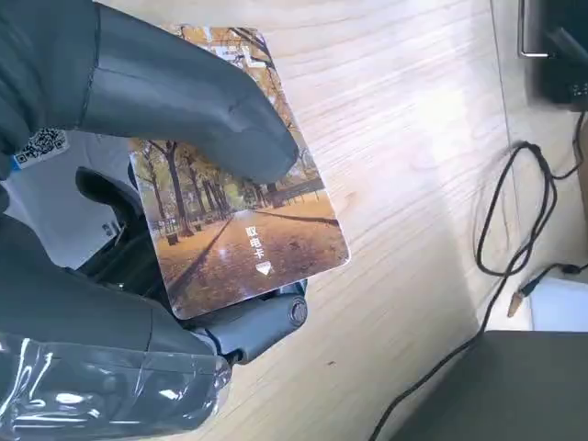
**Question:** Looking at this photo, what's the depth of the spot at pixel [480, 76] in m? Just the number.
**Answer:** 0.415

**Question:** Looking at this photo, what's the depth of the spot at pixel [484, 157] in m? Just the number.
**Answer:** 0.438

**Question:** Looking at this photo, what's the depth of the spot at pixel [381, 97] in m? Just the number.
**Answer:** 0.330

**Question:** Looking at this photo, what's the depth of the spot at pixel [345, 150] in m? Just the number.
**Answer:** 0.311

